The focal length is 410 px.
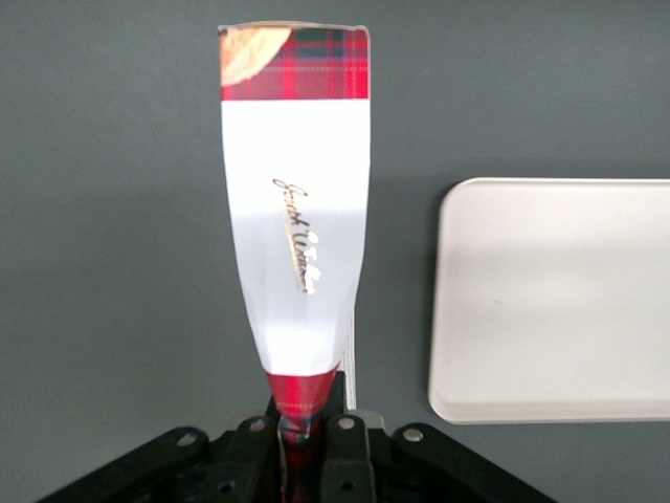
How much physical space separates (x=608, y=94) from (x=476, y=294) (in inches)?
8.17

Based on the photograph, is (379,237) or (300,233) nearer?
(300,233)

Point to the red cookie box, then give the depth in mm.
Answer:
(298, 210), 106 mm

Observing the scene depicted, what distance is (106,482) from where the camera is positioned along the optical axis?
0.304 feet

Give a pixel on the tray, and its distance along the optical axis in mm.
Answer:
[555, 304], 400 mm

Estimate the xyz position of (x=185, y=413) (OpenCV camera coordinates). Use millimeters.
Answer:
(-151, 155, 401)

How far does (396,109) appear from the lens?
1.129ft

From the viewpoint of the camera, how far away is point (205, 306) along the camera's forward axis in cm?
38.2

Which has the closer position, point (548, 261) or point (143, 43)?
point (143, 43)

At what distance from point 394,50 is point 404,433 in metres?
0.312

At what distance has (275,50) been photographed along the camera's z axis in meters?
0.101

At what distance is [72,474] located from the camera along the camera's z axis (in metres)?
0.409

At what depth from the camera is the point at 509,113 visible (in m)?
0.349

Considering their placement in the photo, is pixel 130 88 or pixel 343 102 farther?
pixel 130 88

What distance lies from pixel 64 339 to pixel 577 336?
500mm

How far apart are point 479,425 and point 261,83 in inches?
16.29

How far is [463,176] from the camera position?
0.363 m

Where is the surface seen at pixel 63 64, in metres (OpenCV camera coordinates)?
(-0.217, -0.152, 0.319)

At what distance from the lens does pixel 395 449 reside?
108 millimetres
